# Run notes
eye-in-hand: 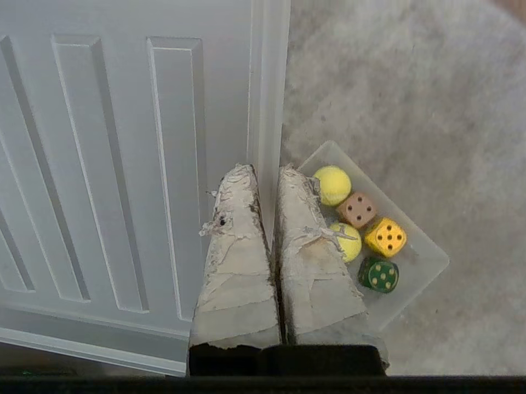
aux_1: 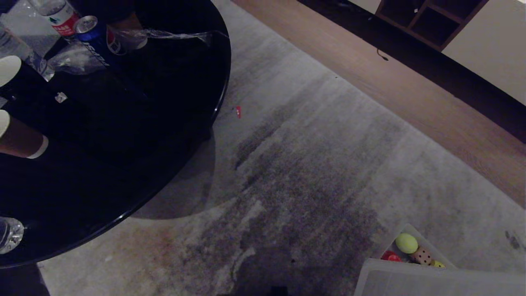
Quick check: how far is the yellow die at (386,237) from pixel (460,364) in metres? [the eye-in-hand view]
About 0.263 m, straight-line.
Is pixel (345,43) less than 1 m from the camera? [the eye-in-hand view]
yes
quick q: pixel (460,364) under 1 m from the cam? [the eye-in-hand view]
yes
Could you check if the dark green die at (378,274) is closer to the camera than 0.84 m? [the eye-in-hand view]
yes
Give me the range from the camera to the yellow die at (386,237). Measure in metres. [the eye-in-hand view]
0.583 m from the camera.
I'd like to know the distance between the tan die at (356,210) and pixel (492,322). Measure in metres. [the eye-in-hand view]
Estimated: 0.312 m.
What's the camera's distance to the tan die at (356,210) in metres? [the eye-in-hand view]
About 0.587 m from the camera.
